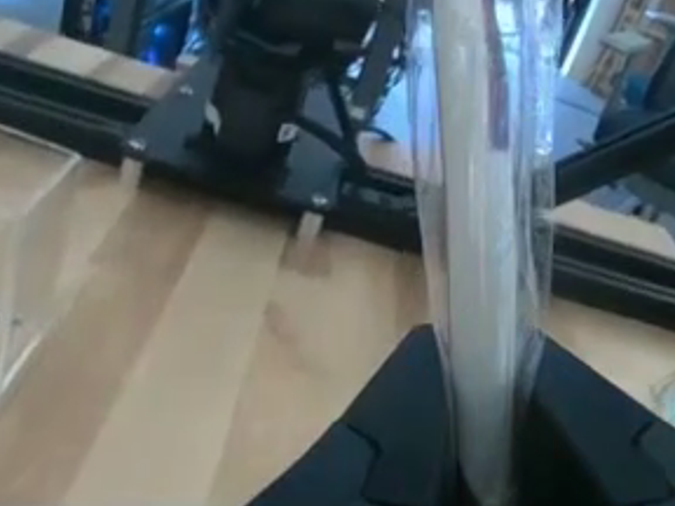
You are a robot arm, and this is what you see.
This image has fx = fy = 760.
> Measured from the camera, is point (280,387) farther than point (345,8)? Return a boolean.
False
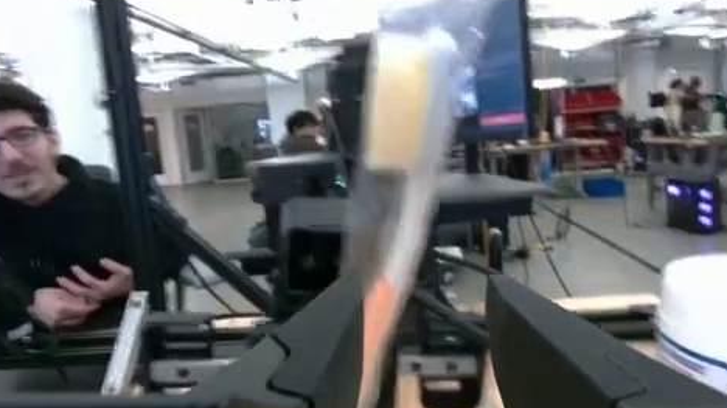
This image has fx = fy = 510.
> Measured from the camera, is point (67,115) farther than point (236,115)? Return a boolean.
False
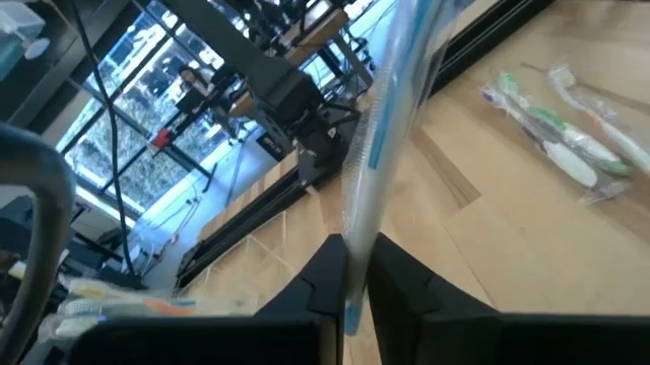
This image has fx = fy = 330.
> Measured from the camera, is point (108,238) farther than point (303,309)? Return a boolean.
True
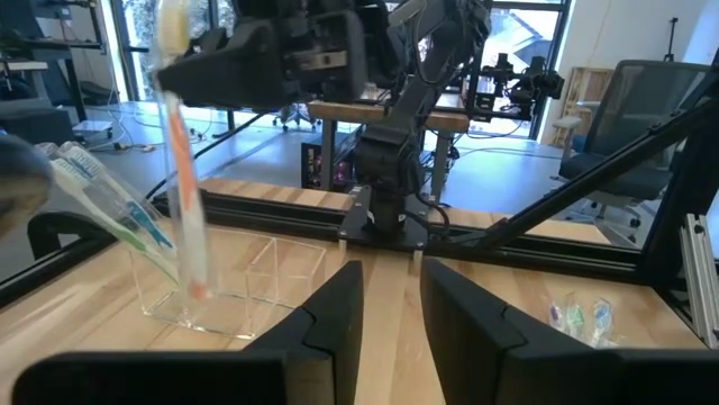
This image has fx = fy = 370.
> Measured from the camera, is point (504,205) farther than point (284,222)? Return a boolean.
True
